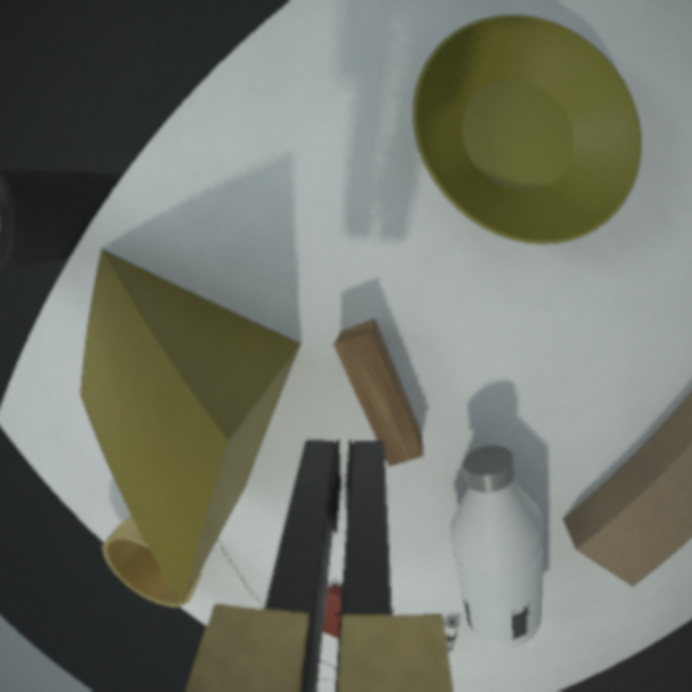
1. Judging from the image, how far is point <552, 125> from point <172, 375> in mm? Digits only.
233
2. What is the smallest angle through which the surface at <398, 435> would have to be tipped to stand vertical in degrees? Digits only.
90
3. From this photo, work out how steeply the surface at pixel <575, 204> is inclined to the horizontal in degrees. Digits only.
49
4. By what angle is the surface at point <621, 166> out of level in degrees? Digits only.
53
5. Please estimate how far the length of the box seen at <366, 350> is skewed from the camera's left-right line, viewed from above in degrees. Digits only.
67
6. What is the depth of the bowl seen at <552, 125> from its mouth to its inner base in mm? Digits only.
31
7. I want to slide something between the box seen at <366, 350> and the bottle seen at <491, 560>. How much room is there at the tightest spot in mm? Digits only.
23
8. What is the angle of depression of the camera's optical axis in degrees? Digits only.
70
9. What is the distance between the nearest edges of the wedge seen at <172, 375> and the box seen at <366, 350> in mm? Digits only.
25
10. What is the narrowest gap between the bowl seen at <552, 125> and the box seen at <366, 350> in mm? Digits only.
74
